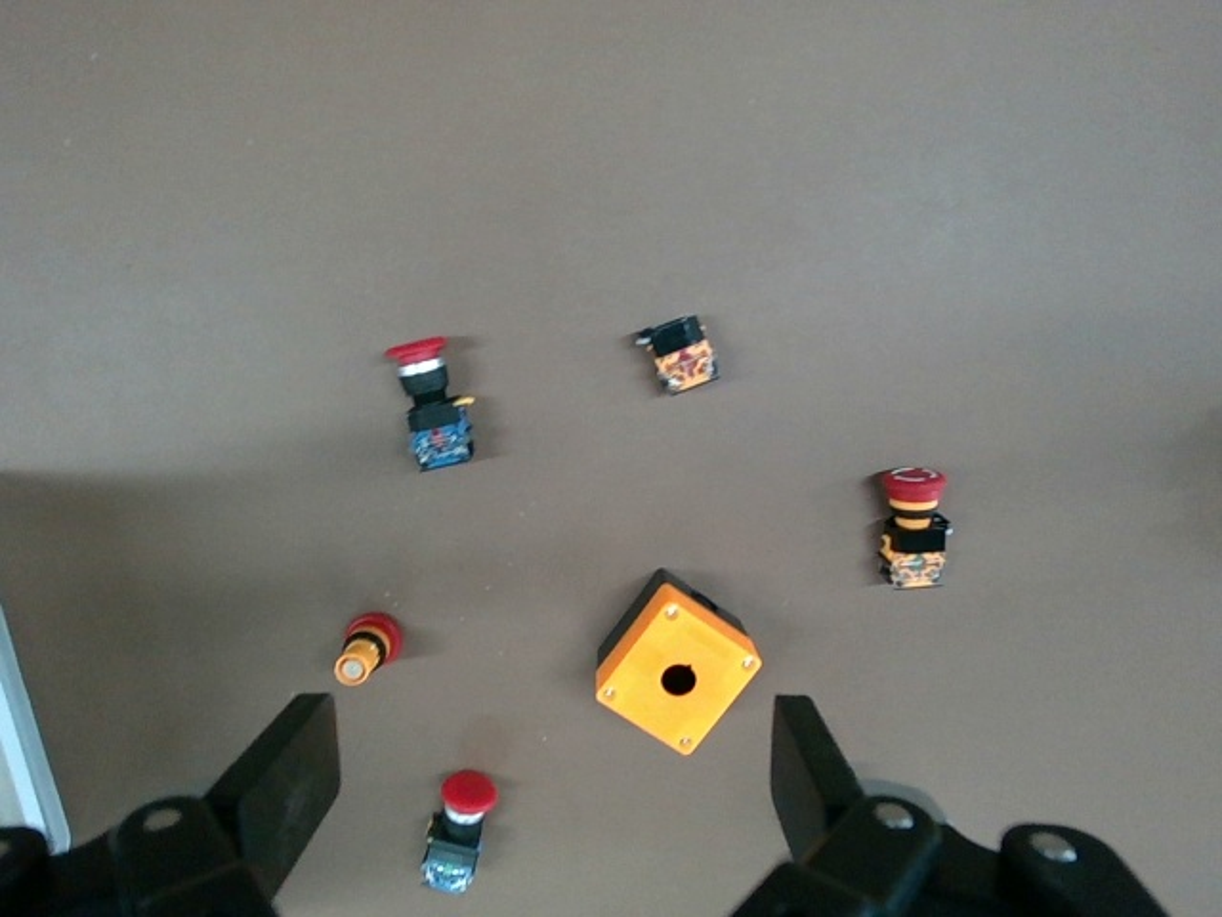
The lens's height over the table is 476 millimeters.
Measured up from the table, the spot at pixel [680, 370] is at 27 millimeters.
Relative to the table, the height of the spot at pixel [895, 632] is 0 millimeters.
